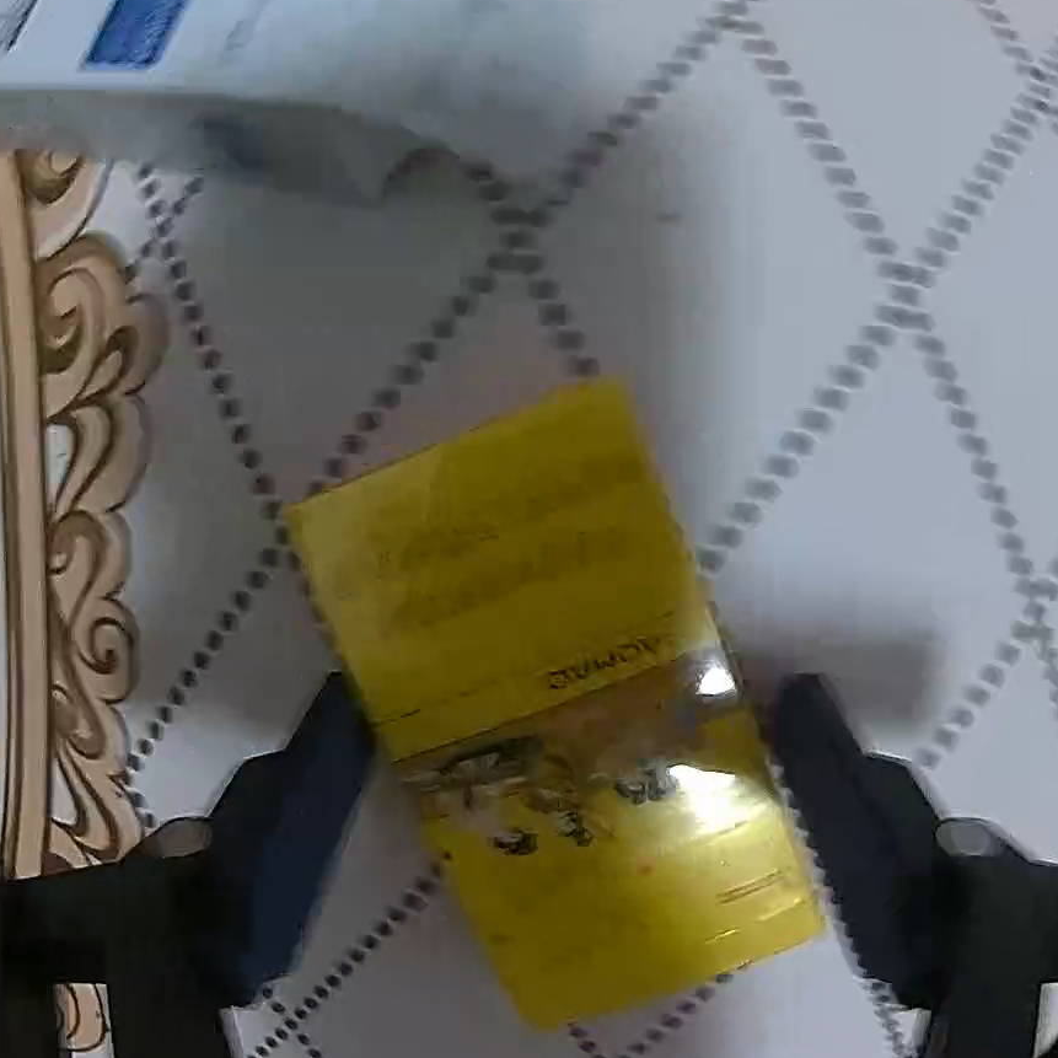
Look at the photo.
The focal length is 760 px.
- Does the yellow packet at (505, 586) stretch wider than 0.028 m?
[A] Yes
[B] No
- [A]
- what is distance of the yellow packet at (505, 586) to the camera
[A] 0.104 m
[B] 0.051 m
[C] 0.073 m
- [A]
